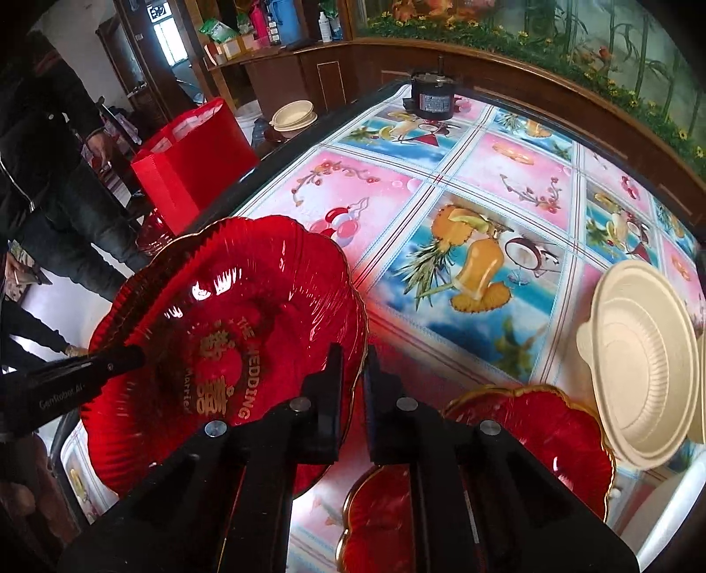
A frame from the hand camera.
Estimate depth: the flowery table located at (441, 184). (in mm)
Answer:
roughly 232 mm
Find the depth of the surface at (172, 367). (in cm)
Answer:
roughly 16.8 cm
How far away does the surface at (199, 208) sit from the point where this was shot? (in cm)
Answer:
roughly 44.5 cm
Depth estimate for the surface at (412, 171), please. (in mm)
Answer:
roughly 246 mm
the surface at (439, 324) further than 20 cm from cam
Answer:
nope
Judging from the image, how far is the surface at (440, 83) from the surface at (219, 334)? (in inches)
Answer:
roughly 14.3 in
